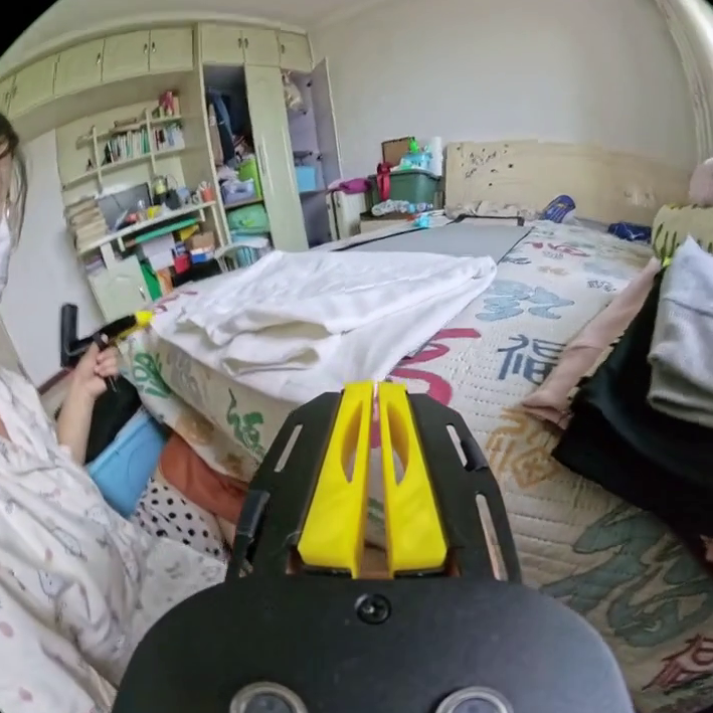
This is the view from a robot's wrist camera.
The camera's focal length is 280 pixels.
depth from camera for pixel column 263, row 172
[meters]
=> about 2.932 meters
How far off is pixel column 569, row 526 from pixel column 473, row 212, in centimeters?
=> about 249.2 centimeters
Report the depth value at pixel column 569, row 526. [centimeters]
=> about 15.5 centimeters
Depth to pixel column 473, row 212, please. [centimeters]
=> about 209.7 centimeters
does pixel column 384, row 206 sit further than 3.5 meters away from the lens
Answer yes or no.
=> no
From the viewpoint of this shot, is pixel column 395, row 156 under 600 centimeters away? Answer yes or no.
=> yes
